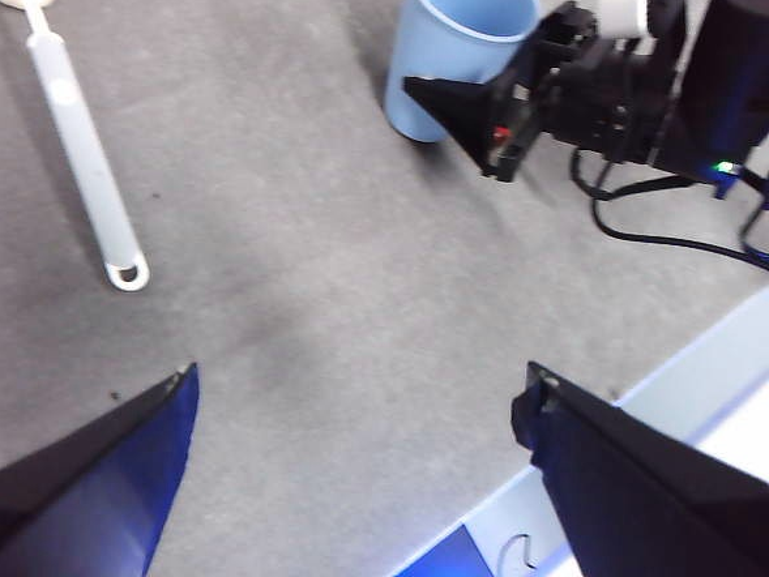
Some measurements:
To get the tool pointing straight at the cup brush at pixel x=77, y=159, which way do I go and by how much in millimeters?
160 millimeters to the left / 9 millimeters up.
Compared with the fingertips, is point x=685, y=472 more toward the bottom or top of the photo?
Bottom.
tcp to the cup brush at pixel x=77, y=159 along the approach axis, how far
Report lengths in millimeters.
220 millimeters.
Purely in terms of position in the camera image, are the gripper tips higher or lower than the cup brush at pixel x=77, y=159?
Lower.
